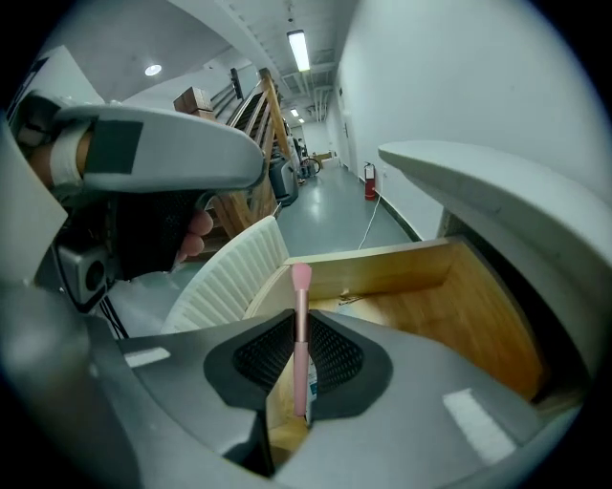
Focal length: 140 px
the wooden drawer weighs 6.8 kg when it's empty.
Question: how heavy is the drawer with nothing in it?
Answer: it weighs 6.8 kg when empty.

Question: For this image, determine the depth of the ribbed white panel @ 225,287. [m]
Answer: 0.134 metres

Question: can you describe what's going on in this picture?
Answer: it's a fisheye view down a long corridor with white walls and a greyish green floor, with some stuff stacked along the left side. up close, a gripper is holding a pink brush above an open wooden drawer. a hand is holding another device on the left.

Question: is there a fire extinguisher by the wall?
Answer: yes, there's a red one standing by the wall on the right.

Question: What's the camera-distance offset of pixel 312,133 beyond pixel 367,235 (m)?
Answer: 2.290 metres

